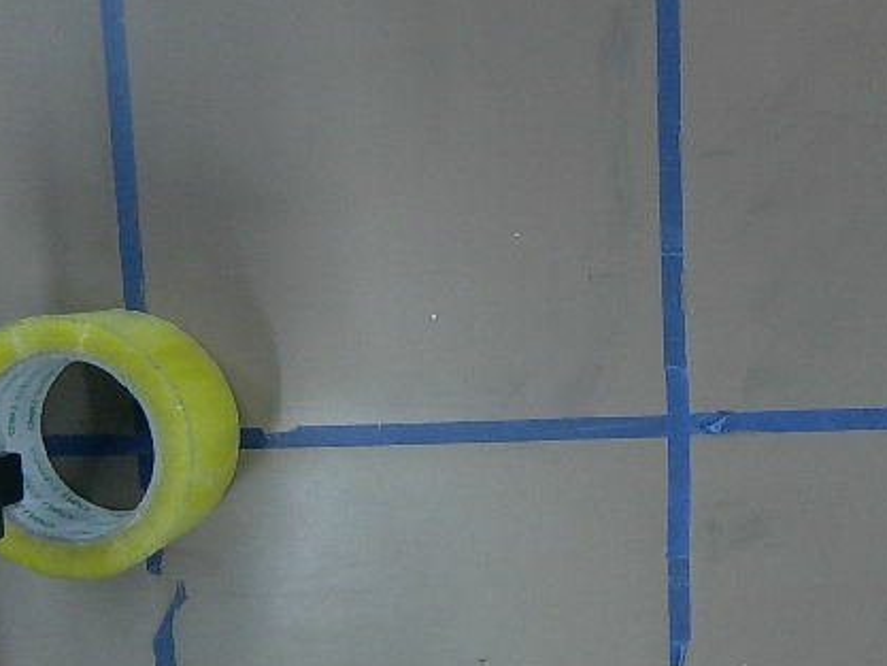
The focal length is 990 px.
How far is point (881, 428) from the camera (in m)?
0.45
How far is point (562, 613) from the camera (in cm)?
46.6
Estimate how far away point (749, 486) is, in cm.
45.5
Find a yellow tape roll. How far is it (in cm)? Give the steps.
Location: (64, 537)
Endpoints: (21, 322), (162, 546)
Apparent size = √((162 − 21)² + (546 − 322)²) = 265 px
Real size ≈ 10.9 cm
Depth = focal length × real size ÷ apparent size = 990 × 10.9 ÷ 265 = 40.7 cm
